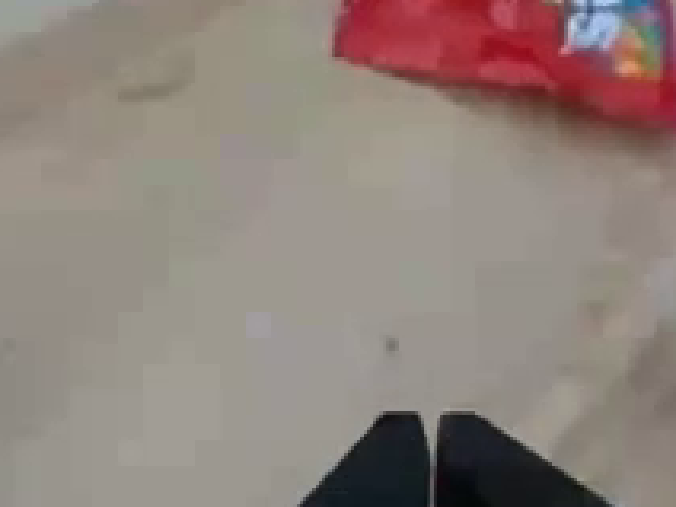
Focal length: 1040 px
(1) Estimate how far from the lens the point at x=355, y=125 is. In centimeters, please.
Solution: I'd say 19.8 cm.
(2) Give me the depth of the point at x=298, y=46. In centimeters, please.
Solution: Roughly 20.4 cm.
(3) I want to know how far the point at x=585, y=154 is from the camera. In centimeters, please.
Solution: The camera is 21.5 cm from the point at x=585, y=154.
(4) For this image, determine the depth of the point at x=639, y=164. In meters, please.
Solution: It's roughly 0.219 m from the lens.
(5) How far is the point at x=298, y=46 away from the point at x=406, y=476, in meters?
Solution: Close to 0.133 m.
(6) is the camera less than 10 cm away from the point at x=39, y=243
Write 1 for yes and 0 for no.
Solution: 0
